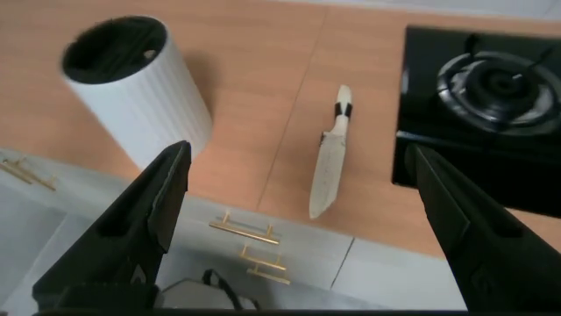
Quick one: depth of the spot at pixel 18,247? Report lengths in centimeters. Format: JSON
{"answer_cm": 115.9}
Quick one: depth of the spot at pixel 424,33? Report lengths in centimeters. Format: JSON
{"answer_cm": 62.3}
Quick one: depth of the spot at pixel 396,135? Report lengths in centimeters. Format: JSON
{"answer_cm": 50.2}
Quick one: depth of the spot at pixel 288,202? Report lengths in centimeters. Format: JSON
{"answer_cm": 45.7}
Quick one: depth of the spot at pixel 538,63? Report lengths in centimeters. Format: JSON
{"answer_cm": 54.5}
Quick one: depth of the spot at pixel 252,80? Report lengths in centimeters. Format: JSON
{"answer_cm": 60.3}
